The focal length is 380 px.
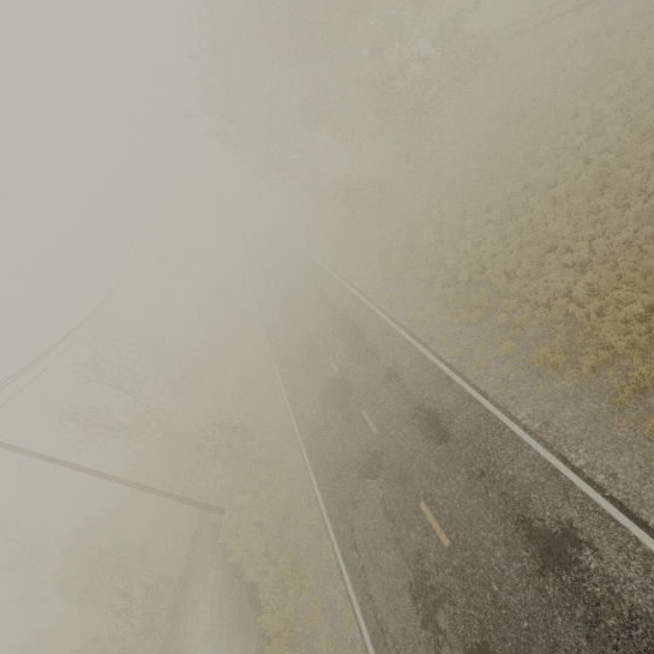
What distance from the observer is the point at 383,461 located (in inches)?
548

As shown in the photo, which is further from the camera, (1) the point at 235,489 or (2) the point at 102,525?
(2) the point at 102,525

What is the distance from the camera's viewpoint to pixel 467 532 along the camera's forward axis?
10.3 m

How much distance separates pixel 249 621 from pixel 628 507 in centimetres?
1438

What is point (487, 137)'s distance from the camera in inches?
838

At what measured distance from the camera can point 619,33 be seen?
17.4 meters

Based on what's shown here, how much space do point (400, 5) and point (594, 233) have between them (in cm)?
1806

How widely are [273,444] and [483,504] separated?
42.2 feet

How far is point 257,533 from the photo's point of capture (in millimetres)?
17398

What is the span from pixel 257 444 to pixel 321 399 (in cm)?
519

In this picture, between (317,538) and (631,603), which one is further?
(317,538)

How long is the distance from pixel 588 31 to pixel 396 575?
2649 cm

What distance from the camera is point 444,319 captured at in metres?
16.0

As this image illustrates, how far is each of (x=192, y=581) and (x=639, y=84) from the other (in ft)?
99.4

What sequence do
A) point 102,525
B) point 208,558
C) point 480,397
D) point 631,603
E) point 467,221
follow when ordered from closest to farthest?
point 631,603 < point 480,397 < point 467,221 < point 208,558 < point 102,525

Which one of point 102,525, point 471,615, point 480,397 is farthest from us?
point 102,525

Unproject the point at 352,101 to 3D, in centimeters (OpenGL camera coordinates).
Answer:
(168, 1474, -2505)

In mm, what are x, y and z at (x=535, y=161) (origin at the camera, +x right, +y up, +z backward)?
(9400, 7434, -16956)

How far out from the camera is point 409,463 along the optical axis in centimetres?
1296

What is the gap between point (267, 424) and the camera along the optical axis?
2264cm

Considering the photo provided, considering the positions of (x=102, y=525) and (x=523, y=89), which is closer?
(x=523, y=89)
